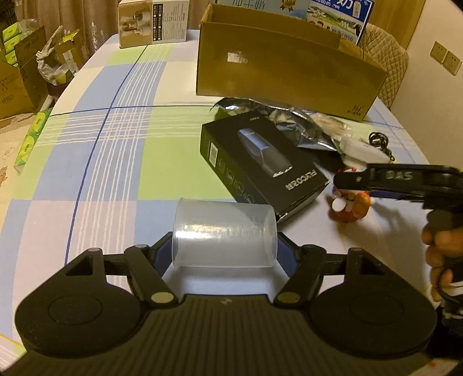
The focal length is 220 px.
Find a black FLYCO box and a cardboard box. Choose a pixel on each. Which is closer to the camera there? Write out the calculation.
Black FLYCO box: pixel (261, 167), depth ≈ 19.7 cm
Cardboard box: pixel (277, 57), depth ≈ 27.2 cm
Comparison: 19.7 < 27.2
Closer: black FLYCO box
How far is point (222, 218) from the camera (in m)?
0.14
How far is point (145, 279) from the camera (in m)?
0.07
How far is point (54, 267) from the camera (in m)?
0.15
